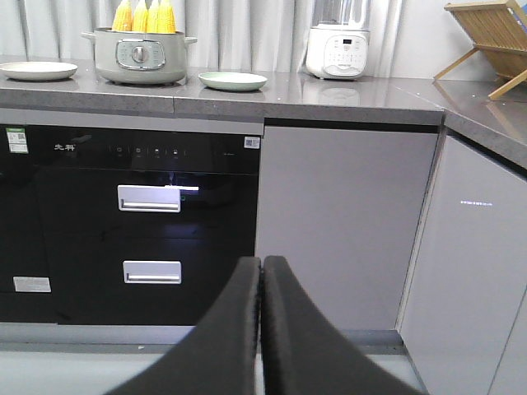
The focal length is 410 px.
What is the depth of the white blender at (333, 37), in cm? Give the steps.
Real span: about 20.4 cm
Edge pixels: (309, 35), (368, 41)
Span in pixels = sqrt((368 - 309)^2 + (41 - 35)^2) = 59 px
Distance from the camera = focal length * real span / span in pixels = 410 * 20.4 / 59 = 141.8 cm
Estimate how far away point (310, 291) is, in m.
1.261
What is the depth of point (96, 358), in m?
1.292
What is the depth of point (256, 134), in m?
1.059
